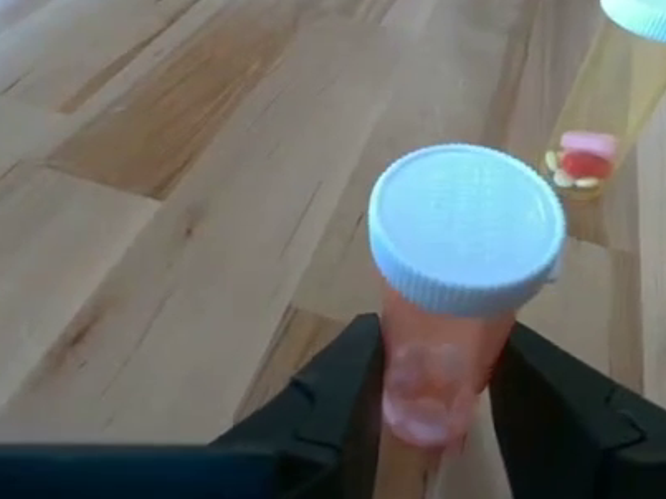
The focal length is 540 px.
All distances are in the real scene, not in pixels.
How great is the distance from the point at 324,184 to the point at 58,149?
77 mm

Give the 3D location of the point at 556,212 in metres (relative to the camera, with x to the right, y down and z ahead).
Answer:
(0.029, -0.005, 0.067)

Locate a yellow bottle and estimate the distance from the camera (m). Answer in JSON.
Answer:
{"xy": [640, 63], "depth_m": 0.122}

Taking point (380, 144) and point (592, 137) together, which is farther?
point (380, 144)

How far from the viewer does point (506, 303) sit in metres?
0.063

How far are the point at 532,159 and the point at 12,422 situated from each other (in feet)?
0.506

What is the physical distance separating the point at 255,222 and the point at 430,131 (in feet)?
0.223

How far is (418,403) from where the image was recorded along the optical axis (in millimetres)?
97

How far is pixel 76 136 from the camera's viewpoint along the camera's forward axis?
0.548 feet

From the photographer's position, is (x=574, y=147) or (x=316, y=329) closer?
(x=316, y=329)

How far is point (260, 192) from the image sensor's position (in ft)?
0.509

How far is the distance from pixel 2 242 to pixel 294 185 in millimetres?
74

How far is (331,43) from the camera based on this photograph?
0.676ft

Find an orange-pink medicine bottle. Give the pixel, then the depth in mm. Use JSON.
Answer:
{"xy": [461, 232], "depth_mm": 66}

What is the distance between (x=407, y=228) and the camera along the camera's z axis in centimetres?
6.7

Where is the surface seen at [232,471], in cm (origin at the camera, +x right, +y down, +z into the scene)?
(-0.6, 1.4, 3.5)

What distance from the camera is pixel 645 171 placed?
0.168 m

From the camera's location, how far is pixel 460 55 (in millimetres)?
206
